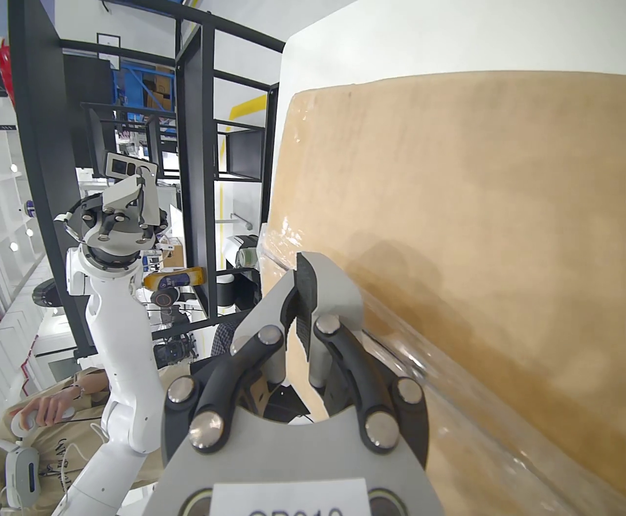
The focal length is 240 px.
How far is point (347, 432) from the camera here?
0.190 feet

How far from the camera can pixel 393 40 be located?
0.262 metres

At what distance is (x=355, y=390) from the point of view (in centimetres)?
6.7

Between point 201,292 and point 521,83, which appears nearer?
point 521,83

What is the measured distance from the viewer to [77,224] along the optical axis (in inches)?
10.82

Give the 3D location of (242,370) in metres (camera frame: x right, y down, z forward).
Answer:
(-0.019, 0.035, 0.072)

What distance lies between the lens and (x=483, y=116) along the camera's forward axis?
0.075m

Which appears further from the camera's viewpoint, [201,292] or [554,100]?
[201,292]

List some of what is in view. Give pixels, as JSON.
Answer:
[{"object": "cardboard", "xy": [464, 205]}]

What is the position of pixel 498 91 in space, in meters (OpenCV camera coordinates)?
(0.063, -0.054, 0.072)

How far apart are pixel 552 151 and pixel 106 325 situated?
484 mm

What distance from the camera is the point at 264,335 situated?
3.16 inches

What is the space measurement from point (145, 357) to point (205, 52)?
635mm

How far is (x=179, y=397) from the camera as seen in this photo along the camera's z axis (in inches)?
2.60

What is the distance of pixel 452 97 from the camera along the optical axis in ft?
0.274

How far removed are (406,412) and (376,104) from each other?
12.4 cm

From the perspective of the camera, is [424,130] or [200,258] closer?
[424,130]

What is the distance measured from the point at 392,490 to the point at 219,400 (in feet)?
0.149
